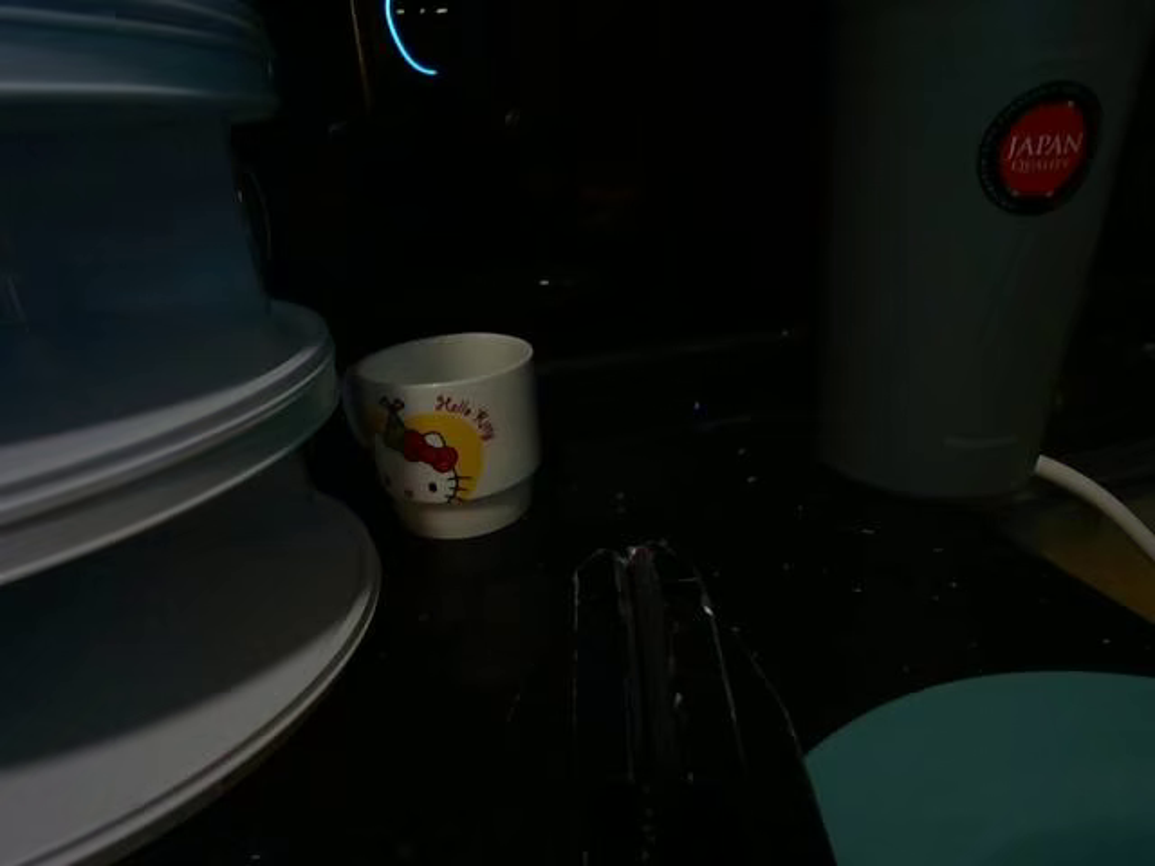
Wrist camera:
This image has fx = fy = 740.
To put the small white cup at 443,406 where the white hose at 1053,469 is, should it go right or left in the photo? right
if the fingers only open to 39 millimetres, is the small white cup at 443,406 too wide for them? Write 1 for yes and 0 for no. 1
